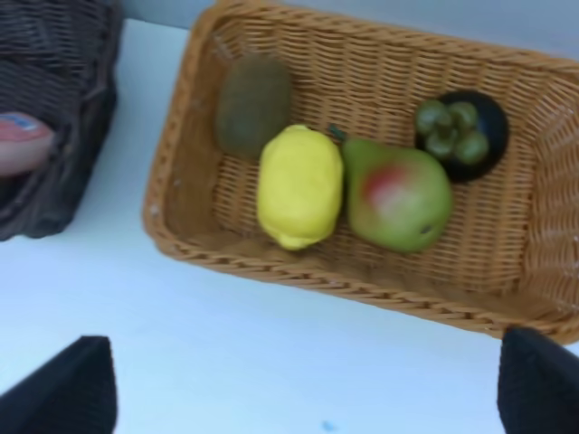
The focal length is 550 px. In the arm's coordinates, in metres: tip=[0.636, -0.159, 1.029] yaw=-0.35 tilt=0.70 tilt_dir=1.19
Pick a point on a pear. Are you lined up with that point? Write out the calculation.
Pear: at (399, 193)
Going straight down, the gripper lands at: (274, 380)
Gap right in the image ≈ 0.082 m
Gap up in the image ≈ 0.119 m
Image right, in the arm's axes = (cos(yaw), sin(yaw)) = (cos(-0.35), sin(-0.35)) = (0.939, -0.343)
Image up, in the arm's axes = (-sin(yaw), cos(yaw)) = (0.343, 0.939)
Move = gap right × image right + gap up × image up = 0.082 × (0.939, -0.343) + 0.119 × (0.343, 0.939) = (0.118, 0.084) m
New position = tip + move = (0.636, -0.159) + (0.118, 0.084) = (0.754, -0.075) m
Length of the move = √(0.118² + 0.084²) = 0.145 m
Lined up (within 0.02 m)? 0.145 ≥ 0.02, so no
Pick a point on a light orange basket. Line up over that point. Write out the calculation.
Light orange basket: at (501, 270)
Going straight down, the gripper lands at: (274, 380)
Gap right in the image ≈ 0.173 m
Gap up in the image ≈ 0.080 m
Image right, in the arm's axes = (cos(yaw), sin(yaw)) = (cos(-0.35), sin(-0.35)) = (0.939, -0.343)
Image up, in the arm's axes = (-sin(yaw), cos(yaw)) = (0.343, 0.939)
Move = gap right × image right + gap up × image up = 0.173 × (0.939, -0.343) + 0.080 × (0.343, 0.939) = (0.190, 0.016) m
New position = tip + move = (0.636, -0.159) + (0.190, 0.016) = (0.826, -0.143) m
Length of the move = √(0.190² + 0.016²) = 0.191 m
Lined up already (within 0.02 m)? 0.191 ≥ 0.02, so no
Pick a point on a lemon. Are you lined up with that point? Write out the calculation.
Lemon: at (302, 167)
Going straight down, the gripper lands at: (274, 380)
Gap right in the image ≈ 0.018 m
Gap up in the image ≈ 0.138 m
Image right, in the arm's axes = (cos(yaw), sin(yaw)) = (cos(-0.35), sin(-0.35)) = (0.939, -0.343)
Image up, in the arm's axes = (-sin(yaw), cos(yaw)) = (0.343, 0.939)
Move = gap right × image right + gap up × image up = 0.018 × (0.939, -0.343) + 0.138 × (0.343, 0.939) = (0.064, 0.123) m
New position = tip + move = (0.636, -0.159) + (0.064, 0.123) = (0.700, -0.036) m
Length of the move = √(0.064² + 0.123²) = 0.139 m
Lined up (within 0.02 m)? 0.139 ≥ 0.02, so no
